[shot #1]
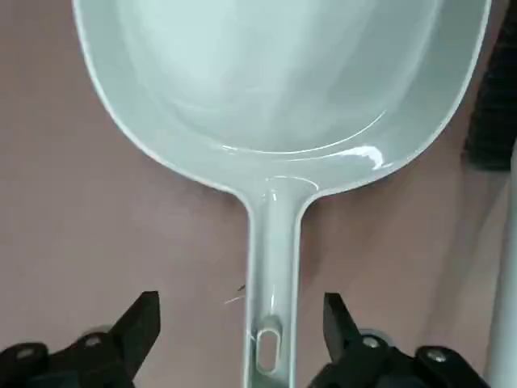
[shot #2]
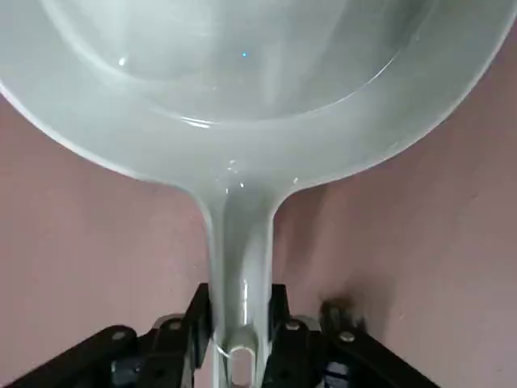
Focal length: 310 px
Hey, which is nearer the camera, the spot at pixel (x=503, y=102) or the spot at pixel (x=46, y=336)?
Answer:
The spot at pixel (x=503, y=102).
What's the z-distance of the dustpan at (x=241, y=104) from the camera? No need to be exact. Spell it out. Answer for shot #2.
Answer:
One hundred seventy-nine millimetres.
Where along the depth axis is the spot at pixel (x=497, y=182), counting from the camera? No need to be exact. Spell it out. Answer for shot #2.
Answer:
One hundred eighty-nine millimetres.
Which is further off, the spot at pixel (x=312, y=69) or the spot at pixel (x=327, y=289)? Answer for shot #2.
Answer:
The spot at pixel (x=327, y=289).
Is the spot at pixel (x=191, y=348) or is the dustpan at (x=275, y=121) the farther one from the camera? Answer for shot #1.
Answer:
The spot at pixel (x=191, y=348).
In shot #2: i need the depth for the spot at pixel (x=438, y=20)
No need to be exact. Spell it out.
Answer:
One hundred fifty-three millimetres.
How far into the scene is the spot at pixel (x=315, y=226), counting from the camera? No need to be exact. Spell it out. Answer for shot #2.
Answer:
Two hundred five millimetres.
